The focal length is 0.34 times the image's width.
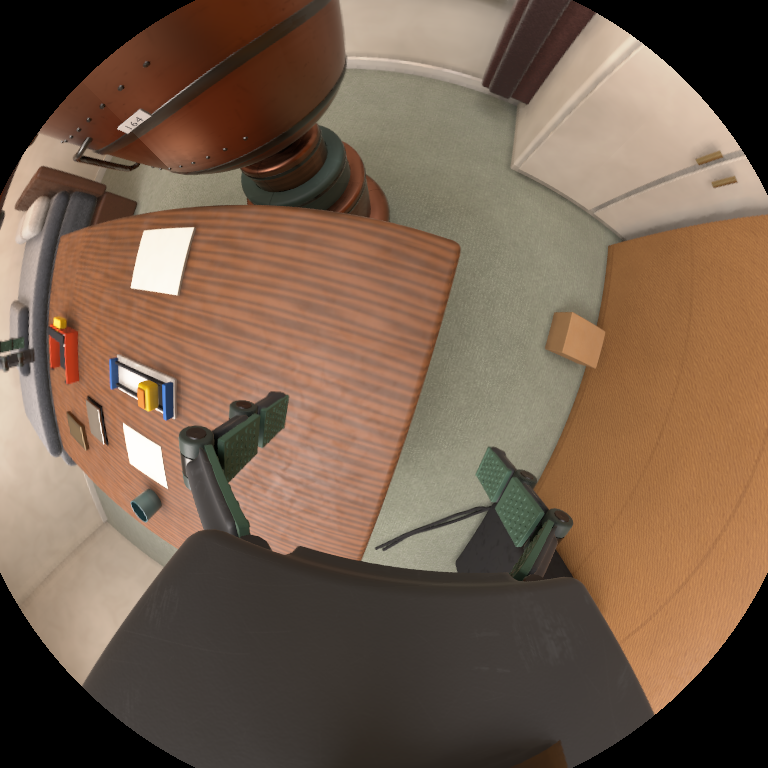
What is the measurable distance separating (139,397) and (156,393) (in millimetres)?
39

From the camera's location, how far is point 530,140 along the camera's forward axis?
651mm

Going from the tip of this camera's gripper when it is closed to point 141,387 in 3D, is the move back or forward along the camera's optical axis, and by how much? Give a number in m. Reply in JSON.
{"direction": "forward", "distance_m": 0.172}

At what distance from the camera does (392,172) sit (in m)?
0.944

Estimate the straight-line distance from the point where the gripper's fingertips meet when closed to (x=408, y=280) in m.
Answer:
0.259

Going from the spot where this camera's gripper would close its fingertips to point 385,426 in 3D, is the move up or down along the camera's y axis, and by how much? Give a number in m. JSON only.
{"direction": "down", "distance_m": 0.030}

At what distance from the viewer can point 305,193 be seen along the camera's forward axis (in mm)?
482

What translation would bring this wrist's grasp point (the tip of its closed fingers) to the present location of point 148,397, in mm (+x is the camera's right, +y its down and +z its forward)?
(-450, -11, 179)

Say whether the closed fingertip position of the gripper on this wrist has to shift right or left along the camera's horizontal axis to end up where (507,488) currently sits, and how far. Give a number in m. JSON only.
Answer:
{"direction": "right", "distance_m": 0.069}

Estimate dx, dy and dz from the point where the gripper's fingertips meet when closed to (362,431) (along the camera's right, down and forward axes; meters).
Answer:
(-0.036, 0.038, 0.233)

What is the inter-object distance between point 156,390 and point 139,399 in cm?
4.2

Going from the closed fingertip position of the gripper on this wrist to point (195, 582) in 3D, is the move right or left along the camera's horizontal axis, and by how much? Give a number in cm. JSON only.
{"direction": "left", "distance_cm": 3.1}

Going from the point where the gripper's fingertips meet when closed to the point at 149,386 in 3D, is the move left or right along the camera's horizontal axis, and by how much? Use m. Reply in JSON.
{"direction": "left", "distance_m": 0.447}

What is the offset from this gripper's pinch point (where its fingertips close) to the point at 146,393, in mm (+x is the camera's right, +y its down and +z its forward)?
(-452, -18, 175)

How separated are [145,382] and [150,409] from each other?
5.4cm

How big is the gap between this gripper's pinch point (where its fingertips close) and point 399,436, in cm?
24.0

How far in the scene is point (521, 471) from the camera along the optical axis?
133mm

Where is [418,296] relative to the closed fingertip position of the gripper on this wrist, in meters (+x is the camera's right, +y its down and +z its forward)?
(0.047, -0.161, 0.184)

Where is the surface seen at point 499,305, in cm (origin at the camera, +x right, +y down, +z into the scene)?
(54.0, -36.7, 108.5)

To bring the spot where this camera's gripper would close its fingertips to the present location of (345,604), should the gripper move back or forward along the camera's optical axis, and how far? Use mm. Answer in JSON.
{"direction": "back", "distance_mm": 137}
